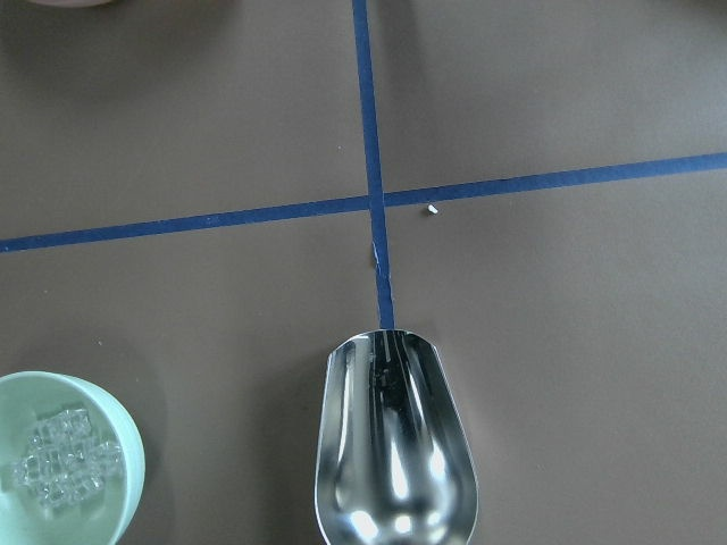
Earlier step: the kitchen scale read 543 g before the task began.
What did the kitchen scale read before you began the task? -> It read 543 g.
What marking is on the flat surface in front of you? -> Blue lines cross each other on it.
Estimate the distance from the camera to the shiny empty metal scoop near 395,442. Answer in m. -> 0.327 m.
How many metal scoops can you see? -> Just one.
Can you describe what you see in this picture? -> A shiny metal scoop points across a grey-brown surface marked with crossing blue lines, with a pale green container of clear, ice-like pieces at the lower left and part of another object at the top left edge.
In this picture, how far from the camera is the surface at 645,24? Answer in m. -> 0.351 m.
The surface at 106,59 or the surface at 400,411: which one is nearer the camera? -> The surface at 400,411.
